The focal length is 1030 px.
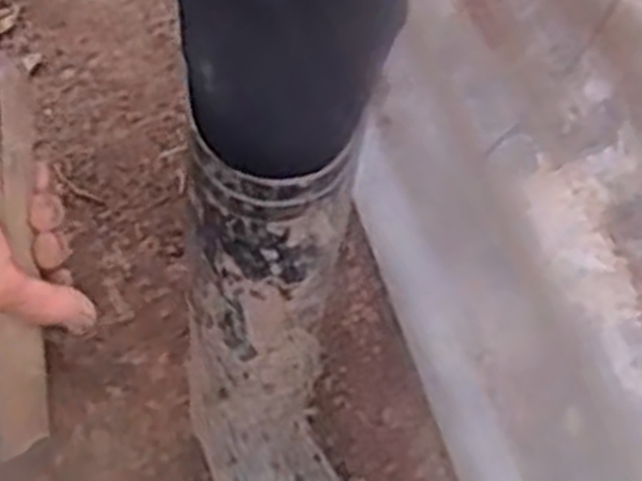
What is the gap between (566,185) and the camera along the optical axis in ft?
2.145

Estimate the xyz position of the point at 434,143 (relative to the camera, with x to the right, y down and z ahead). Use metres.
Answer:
(0.090, -0.077, 0.827)

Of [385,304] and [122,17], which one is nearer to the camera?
[385,304]

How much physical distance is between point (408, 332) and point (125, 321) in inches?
10.35

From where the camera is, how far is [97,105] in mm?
1020

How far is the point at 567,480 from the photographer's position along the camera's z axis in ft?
2.061

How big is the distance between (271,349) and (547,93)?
0.868ft

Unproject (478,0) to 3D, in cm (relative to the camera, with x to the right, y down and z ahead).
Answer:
(11.9, -18.0, 79.1)

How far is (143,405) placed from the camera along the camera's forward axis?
83.4 centimetres

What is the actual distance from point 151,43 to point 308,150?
2.110 ft

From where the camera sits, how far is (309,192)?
1.647 feet

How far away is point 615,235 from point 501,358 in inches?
4.76

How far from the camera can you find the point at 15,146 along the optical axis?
0.482m

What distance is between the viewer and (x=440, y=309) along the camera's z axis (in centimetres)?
73.2

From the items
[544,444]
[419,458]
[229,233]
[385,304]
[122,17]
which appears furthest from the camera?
[122,17]

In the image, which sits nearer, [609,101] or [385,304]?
[609,101]

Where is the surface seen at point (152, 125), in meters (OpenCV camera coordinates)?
(-0.163, -0.111, 1.006)

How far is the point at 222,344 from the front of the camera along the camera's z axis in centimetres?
60.6

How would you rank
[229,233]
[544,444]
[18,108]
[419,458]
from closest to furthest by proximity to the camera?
[18,108] → [229,233] → [544,444] → [419,458]

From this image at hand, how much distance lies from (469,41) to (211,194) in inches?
12.89

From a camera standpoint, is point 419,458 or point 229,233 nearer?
point 229,233

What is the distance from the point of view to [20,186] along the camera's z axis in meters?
0.492

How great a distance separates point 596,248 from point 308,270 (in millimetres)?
183
